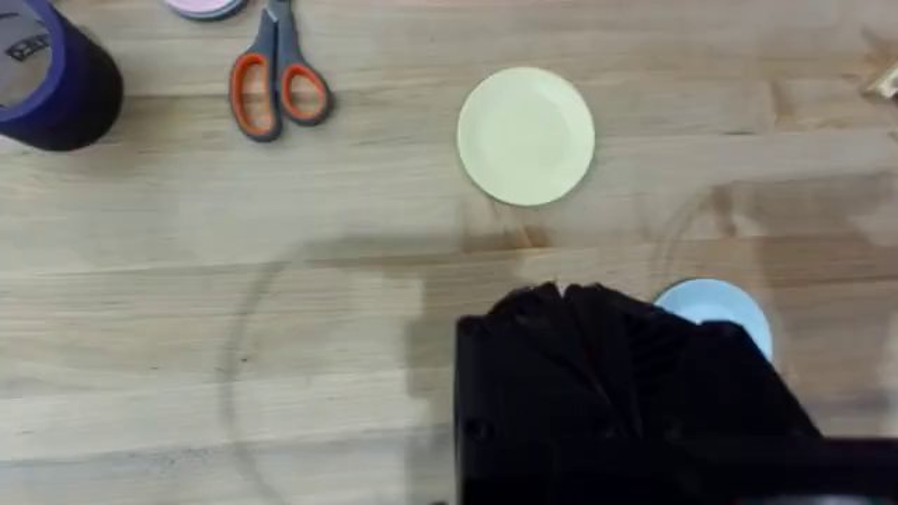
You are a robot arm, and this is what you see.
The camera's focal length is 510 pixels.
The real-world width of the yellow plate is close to 11.5 centimeters.
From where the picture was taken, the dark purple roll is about 35.6 centimeters away.
